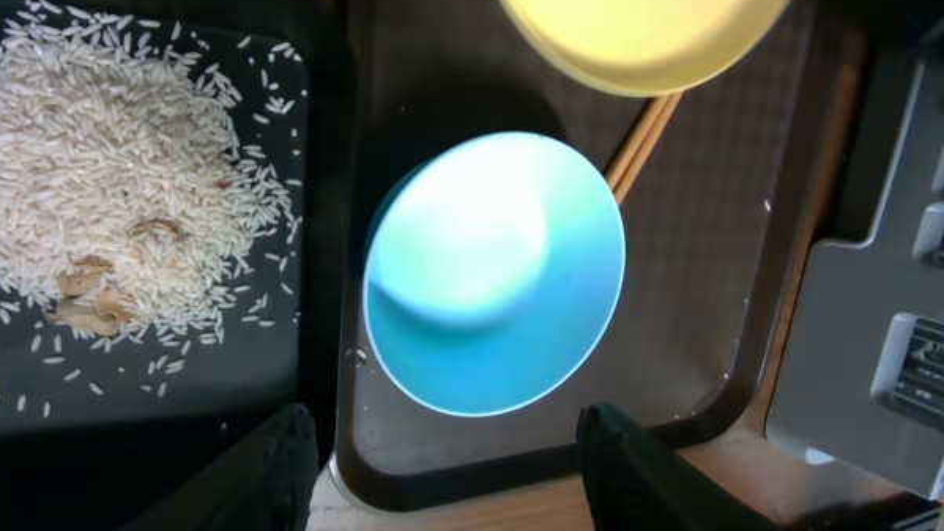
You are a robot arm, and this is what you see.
measured fingertip distance to the bowl at 495,271:
6 inches
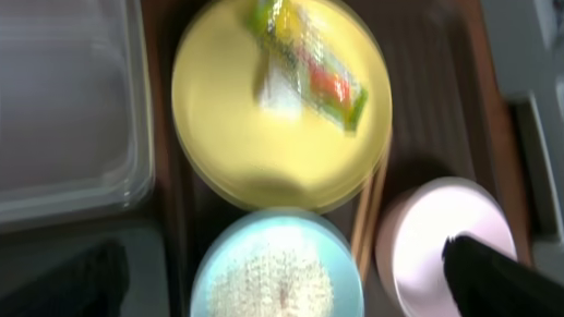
measured fingertip distance to the green-and-orange wrapper at 309,63:
8 inches
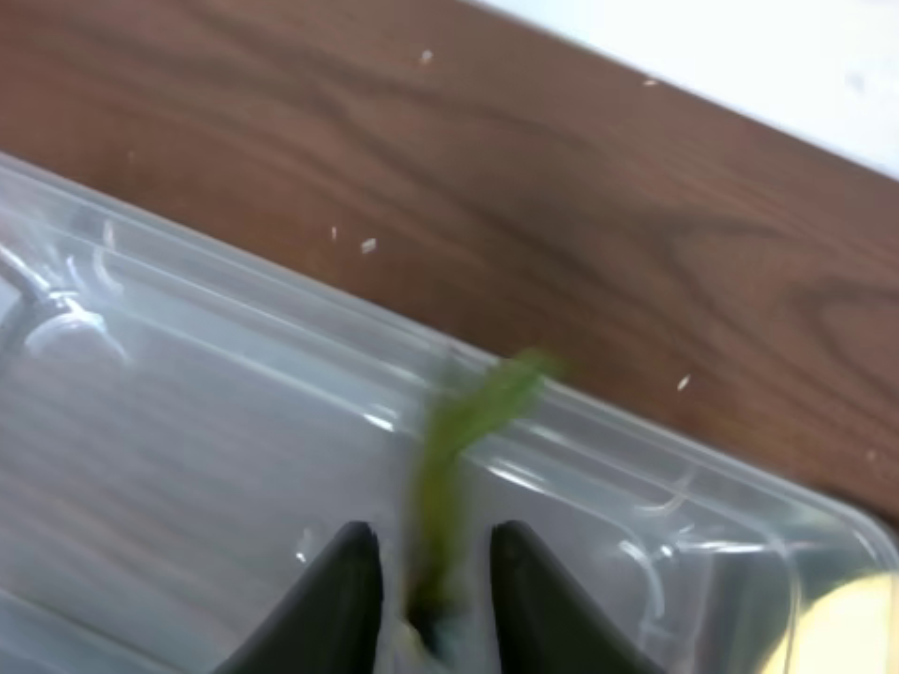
measured fingertip distance to the green snack wrapper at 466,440:
7 inches
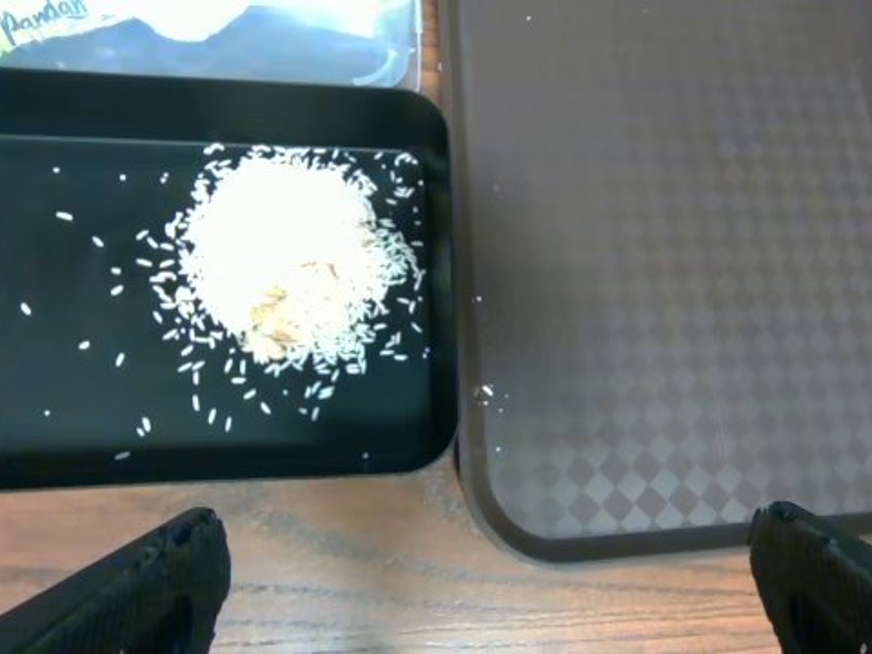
measured fingertip distance to the black tray at 8,400:
11 inches
